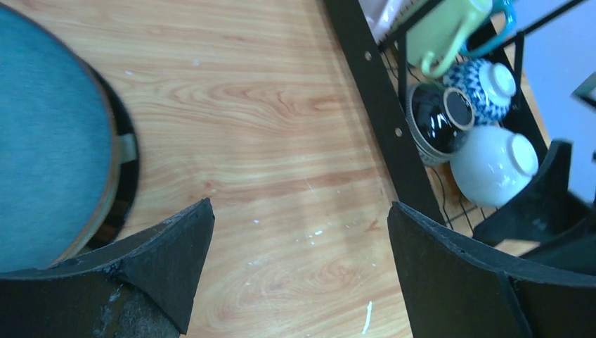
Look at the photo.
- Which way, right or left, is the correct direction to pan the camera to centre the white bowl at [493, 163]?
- right
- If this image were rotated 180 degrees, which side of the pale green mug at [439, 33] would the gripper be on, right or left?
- right
